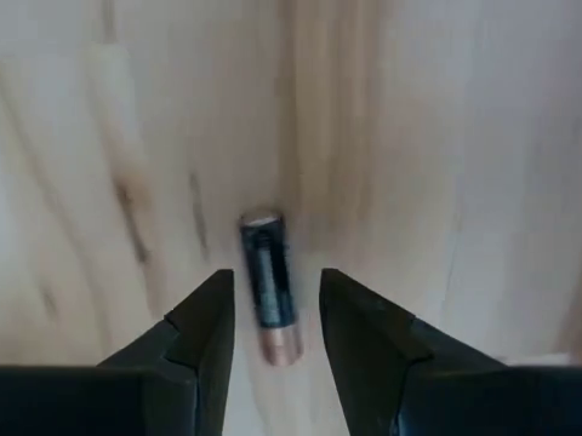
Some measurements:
Find the true width of the coppery-ended battery. (in mm) Format: JSON -> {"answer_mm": 11}
If I'm looking through this camera, how far away is the coppery-ended battery (mm)? Format: JSON -> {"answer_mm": 109}
